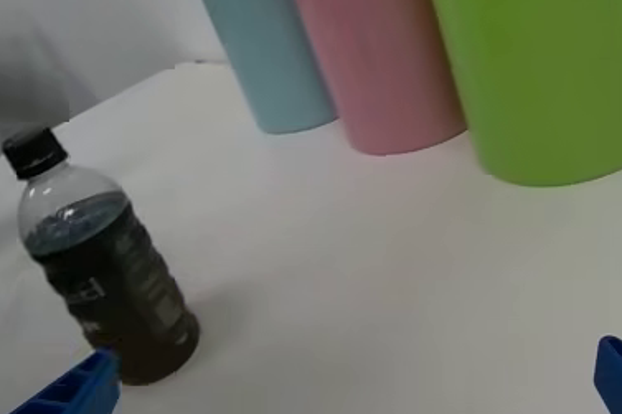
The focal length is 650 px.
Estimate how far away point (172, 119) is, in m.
0.93
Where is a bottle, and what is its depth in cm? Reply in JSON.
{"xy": [86, 235], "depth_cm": 38.5}
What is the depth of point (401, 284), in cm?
45.0
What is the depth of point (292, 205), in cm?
59.7
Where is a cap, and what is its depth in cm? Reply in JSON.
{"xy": [28, 154], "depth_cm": 37.3}
